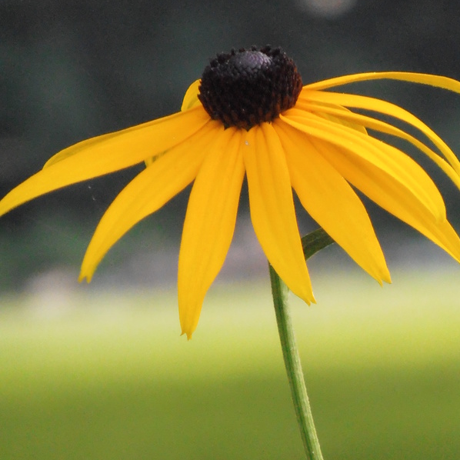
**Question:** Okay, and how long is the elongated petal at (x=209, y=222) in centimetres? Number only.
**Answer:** 3.1

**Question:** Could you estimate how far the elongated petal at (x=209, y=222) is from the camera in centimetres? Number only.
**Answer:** 18.0

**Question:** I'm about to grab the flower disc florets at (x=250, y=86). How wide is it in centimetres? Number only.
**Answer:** 1.7

